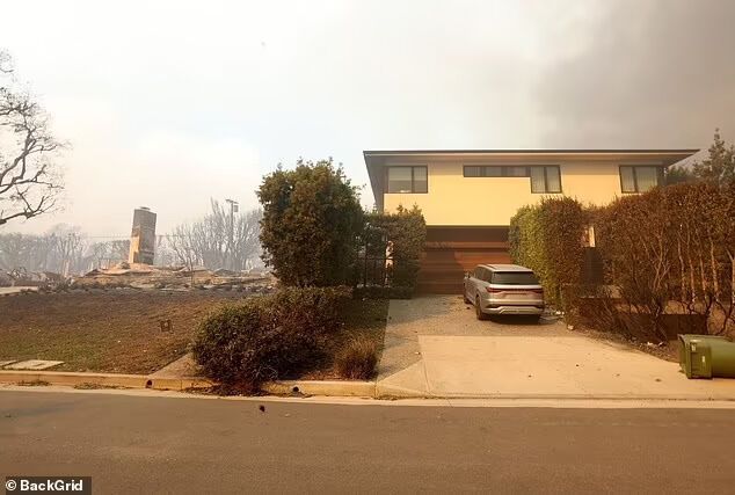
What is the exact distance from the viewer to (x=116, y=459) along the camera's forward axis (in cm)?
425

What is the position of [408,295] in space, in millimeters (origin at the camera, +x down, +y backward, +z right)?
(1887, -17234, 1634)

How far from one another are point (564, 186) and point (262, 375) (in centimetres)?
2020

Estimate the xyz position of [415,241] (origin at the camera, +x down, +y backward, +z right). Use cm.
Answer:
(-23, -1750, 194)

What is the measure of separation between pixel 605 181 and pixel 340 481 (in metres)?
23.5

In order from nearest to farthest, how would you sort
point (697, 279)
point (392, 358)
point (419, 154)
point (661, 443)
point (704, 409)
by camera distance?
1. point (661, 443)
2. point (704, 409)
3. point (392, 358)
4. point (697, 279)
5. point (419, 154)

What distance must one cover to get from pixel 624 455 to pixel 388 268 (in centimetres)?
1319

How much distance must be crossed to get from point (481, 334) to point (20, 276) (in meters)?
41.1

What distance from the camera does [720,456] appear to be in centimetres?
448

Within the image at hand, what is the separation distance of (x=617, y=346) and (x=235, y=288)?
59.2ft

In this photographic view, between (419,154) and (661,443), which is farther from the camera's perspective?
(419,154)

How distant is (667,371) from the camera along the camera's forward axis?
8453mm

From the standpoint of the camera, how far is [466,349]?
10016 mm

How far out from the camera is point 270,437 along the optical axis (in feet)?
16.4

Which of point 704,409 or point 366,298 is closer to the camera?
point 704,409

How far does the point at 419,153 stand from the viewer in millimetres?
22359

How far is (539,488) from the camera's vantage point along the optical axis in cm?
371

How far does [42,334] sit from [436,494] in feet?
41.3

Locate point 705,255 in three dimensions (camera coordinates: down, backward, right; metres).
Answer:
(0.21, -11.15, 8.68)

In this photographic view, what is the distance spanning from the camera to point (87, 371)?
820cm

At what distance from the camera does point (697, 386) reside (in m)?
7.57

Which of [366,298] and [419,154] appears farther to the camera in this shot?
[419,154]

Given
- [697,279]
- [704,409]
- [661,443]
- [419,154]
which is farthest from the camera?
[419,154]
